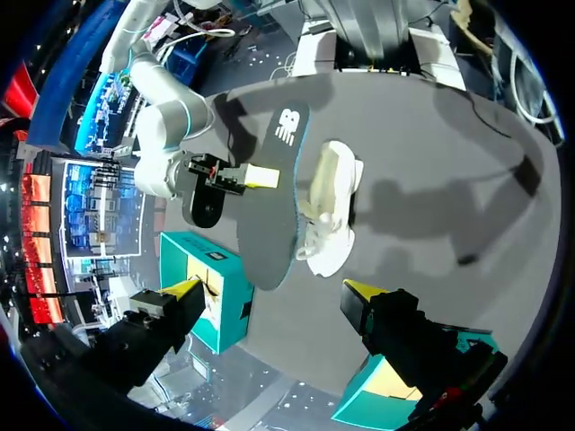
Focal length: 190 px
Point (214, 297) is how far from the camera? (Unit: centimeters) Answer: Its depth is about 58.5 centimeters.
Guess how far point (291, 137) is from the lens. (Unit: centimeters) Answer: The depth is 23.1 centimeters.
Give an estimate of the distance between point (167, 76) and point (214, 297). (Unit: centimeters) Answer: 68.9 centimeters or so.
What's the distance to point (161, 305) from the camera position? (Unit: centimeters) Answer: Approximately 6.0 centimeters.
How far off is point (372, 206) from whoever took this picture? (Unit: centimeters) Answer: That's 39.6 centimeters.
